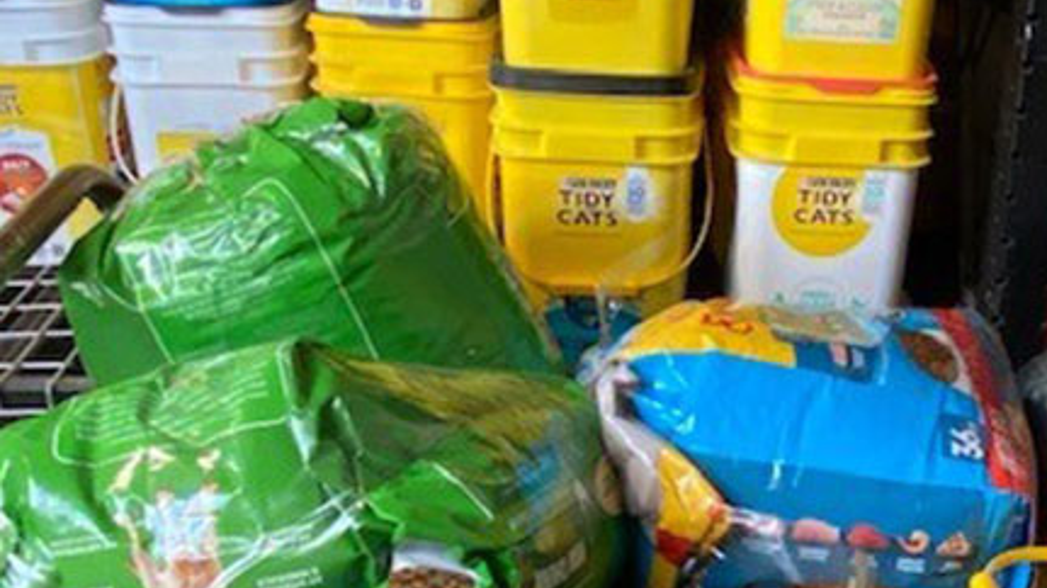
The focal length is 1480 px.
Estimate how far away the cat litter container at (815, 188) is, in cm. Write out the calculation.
Edge pixels: (824, 88), (824, 311)
True size ≈ 30.7 cm
Size in pixels = 311 - 88 = 223 px
Distance = focal length × true size / size in pixels = 1480 × 30.7 / 223 = 203.7 cm
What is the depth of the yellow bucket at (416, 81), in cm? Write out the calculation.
Edge pixels: (488, 18), (488, 219)
True size ≈ 29.7 cm
Size in pixels = 219 - 18 = 201 px
Distance = focal length × true size / size in pixels = 1480 × 29.7 / 201 = 218.7 cm
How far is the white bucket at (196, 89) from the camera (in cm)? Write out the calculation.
Edge pixels: (111, 75), (311, 75)
True size ≈ 30.0 cm
Size in pixels = 311 - 111 = 200 px
Distance = focal length × true size / size in pixels = 1480 × 30.0 / 200 = 222.0 cm
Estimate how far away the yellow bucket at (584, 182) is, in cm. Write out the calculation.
Edge pixels: (580, 78), (580, 294)
True size ≈ 30.7 cm
Size in pixels = 294 - 78 = 216 px
Distance = focal length × true size / size in pixels = 1480 × 30.7 / 216 = 210.4 cm
